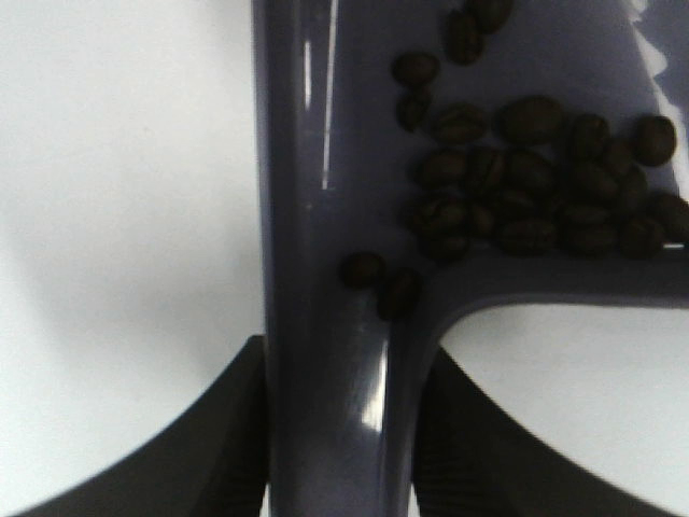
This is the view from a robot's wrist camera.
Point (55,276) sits 121 mm from the camera.
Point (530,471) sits 70 mm from the camera.
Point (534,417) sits 130 mm from the camera.
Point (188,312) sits 122 mm from the camera.
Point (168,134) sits 109 mm from the camera.
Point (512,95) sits 102 mm from the camera.
